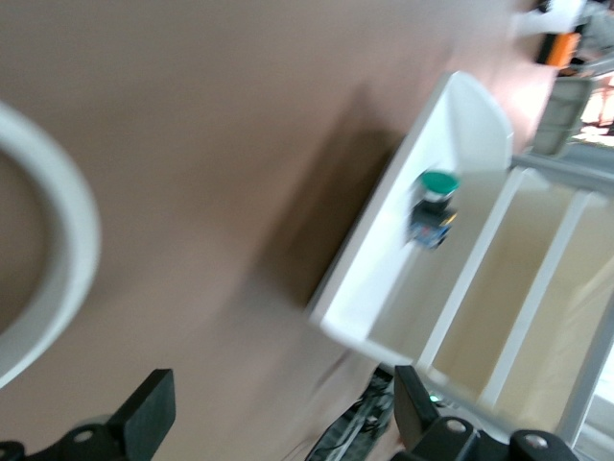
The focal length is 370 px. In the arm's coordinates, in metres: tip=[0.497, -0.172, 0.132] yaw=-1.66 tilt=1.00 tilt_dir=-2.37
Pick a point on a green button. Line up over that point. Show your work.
Green button: at (442, 182)
Spot straight below the gripper: (124, 247)
Offset right in the picture ≈ 0.311 m
Offset up in the picture ≈ -0.065 m, ignoring height (the point only appears above the landing spot because of the viewpoint)
Picture right, in the arm's axes = (cos(yaw), sin(yaw)) = (cos(-1.66), sin(-1.66)) = (-0.089, -0.996)
Picture up, in the arm's axes = (-sin(yaw), cos(yaw)) = (0.996, -0.089)
Move = offset right · picture right + offset up · picture up = 0.311 · (-0.089, -0.996) + (-0.065) · (0.996, -0.089) = (-0.092, -0.304) m
Target = tip + move = (0.497, -0.172) + (-0.092, -0.304) = (0.405, -0.476) m
Distance to move = √((-0.092)² + (-0.304)²) = 0.318 m
Already lined up (within 0.02 m)? 0.318 ≥ 0.02, so no
